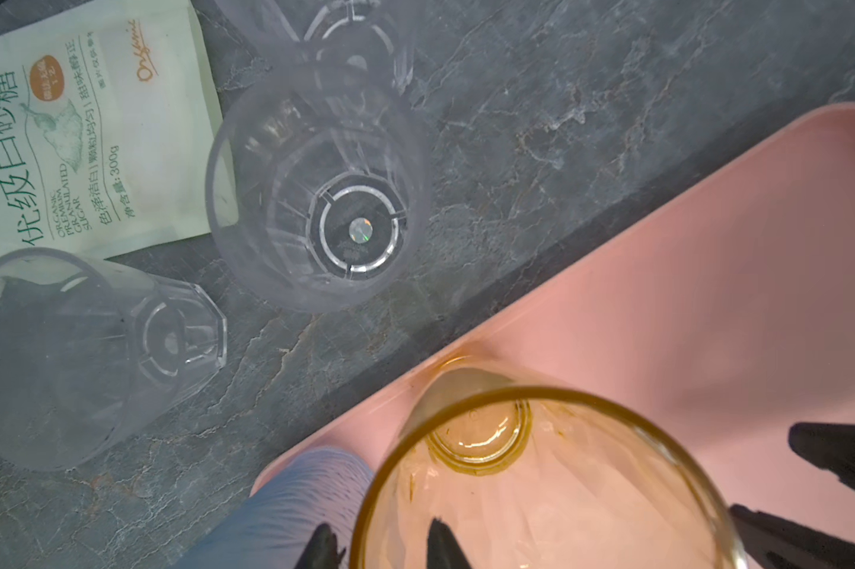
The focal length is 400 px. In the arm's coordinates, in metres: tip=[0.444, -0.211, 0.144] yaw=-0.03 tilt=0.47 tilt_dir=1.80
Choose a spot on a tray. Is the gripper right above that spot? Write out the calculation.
Tray: at (712, 262)
Spot straight below the gripper: (410, 405)
Offset right in the image ≈ 0.156 m
Offset up in the image ≈ 0.075 m
Image right, in the arm's axes = (cos(yaw), sin(yaw)) = (cos(-0.03), sin(-0.03)) = (1.000, -0.030)
Image up, in the arm's axes = (-sin(yaw), cos(yaw)) = (0.030, 1.000)
Move = offset right × image right + offset up × image up = 0.156 × (1.000, -0.030) + 0.075 × (0.030, 1.000) = (0.158, 0.070) m
Goal = tip + move = (0.444, -0.211) + (0.158, 0.070) = (0.602, -0.141) m
Length of the move = √(0.158² + 0.070²) = 0.173 m
Lined up (within 0.02 m)? 0.173 ≥ 0.02, so no
